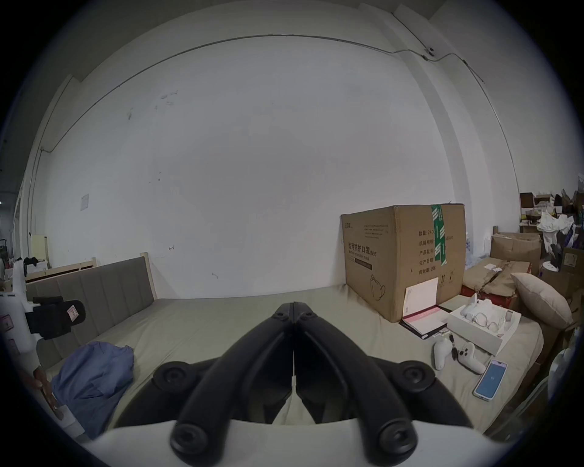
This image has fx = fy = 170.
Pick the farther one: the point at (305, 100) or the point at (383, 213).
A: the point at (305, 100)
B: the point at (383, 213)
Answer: A
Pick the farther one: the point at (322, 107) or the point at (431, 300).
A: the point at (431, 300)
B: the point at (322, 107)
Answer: B
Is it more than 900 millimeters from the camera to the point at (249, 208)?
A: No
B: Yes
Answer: B
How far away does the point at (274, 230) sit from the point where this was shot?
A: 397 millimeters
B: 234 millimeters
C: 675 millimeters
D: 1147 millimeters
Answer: D
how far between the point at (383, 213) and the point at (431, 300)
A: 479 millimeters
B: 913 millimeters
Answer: A
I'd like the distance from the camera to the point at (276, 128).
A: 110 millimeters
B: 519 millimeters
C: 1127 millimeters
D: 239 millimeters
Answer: C
